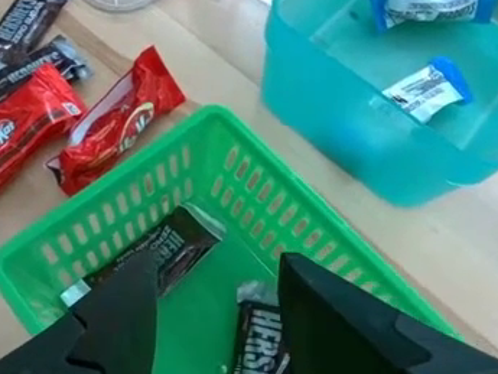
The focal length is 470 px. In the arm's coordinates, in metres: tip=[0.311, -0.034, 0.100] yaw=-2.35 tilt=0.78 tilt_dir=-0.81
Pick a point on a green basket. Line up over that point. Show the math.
Green basket: at (230, 178)
Going straight down, the gripper lands at: (202, 341)
Gap right in the picture ≈ 0.012 m
Gap up in the picture ≈ 0.069 m
Picture right, in the arm's axes = (cos(yaw), sin(yaw)) = (cos(-2.35), sin(-2.35)) = (-0.703, -0.711)
Picture up, in the arm's axes = (-sin(yaw), cos(yaw)) = (0.711, -0.703)
Move = gap right × picture right + gap up × picture up = 0.012 × (-0.703, -0.711) + 0.069 × (0.711, -0.703) = (0.041, -0.057) m
New position = tip + move = (0.311, -0.034) + (0.041, -0.057) = (0.352, -0.091) m
Length of the move = √(0.041² + (-0.057)²) = 0.070 m
Lined up to begin with (within 0.02 m)? 0.070 ≥ 0.02, so no
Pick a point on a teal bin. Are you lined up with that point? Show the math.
Teal bin: at (337, 153)
Going straight down, the gripper lands at: (202, 341)
Gap right in the picture ≈ 0.072 m
Gap up in the picture ≈ 0.096 m
Picture right, in the arm's axes = (cos(yaw), sin(yaw)) = (cos(-2.35), sin(-2.35)) = (-0.703, -0.711)
Picture up, in the arm's axes = (-sin(yaw), cos(yaw)) = (0.711, -0.703)
Move = gap right × picture right + gap up × picture up = 0.072 × (-0.703, -0.711) + 0.096 × (0.711, -0.703) = (0.018, -0.119) m
New position = tip + move = (0.311, -0.034) + (0.018, -0.119) = (0.329, -0.153) m
Length of the move = √(0.018² + (-0.119)²) = 0.120 m
Lined up (within 0.02 m)? 0.120 ≥ 0.02, so no
